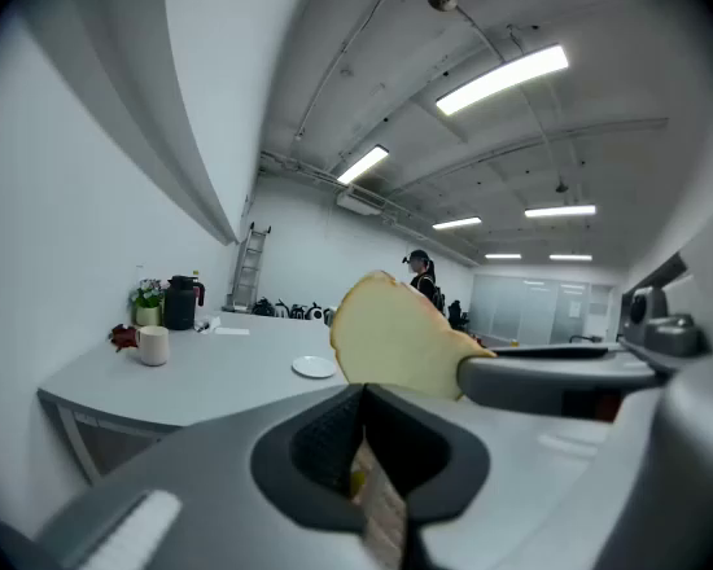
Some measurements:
- distance from camera to the spot at column 523, row 174, in m? Answer in JSON.
- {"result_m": 2.61}
- How far off is the bread near column 393, row 336 from whoever took this picture, in m? Answer in JSON.
- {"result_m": 0.15}
- Q: distance between the bread near column 393, row 336 and the plate near column 314, row 367, in m? Answer in JSON.
- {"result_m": 0.56}
- Is it the case that the plate near column 314, row 367 is closer to the camera than the spot at column 469, row 281? Answer in JSON.
- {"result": true}
- Report the point-to-point distance between the spot at column 329, row 253 and the spot at column 523, row 174. I need it in m. Answer in JSON.
- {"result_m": 4.13}
- camera to the spot at column 454, row 306 distance pls
I need it in m. Answer in JSON.
- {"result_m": 5.69}
- What's the distance from my viewpoint to the spot at column 329, row 253, in m? Answer in JSON.
- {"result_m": 4.22}
- Distance of the spot at column 202, row 408 from the lens, in m? Answer in JSON.
- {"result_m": 0.30}
